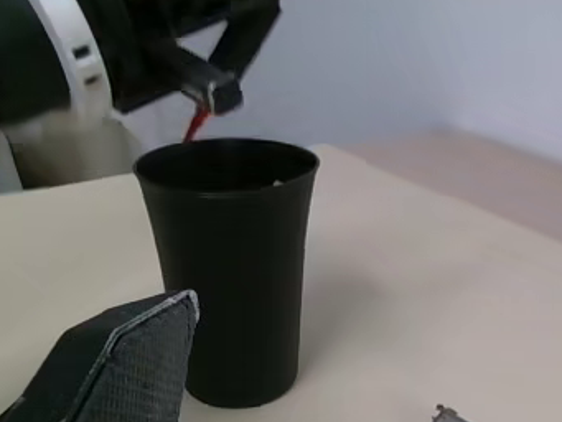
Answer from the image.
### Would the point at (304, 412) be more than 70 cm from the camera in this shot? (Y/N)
N

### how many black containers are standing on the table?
there is one black container on the table.

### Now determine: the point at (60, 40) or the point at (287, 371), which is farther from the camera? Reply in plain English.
Between the point at (60, 40) and the point at (287, 371), the object deeper in the scene is the point at (287, 371).

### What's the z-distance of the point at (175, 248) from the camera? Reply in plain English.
The distance between the lens and the point at (175, 248) is 26.5 cm.

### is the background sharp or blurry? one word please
blurry

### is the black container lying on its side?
no, it's upright

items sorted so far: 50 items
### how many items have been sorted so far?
50 items

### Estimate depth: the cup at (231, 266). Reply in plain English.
From the viewpoint of this photo, the cup at (231, 266) is 26.9 cm away.

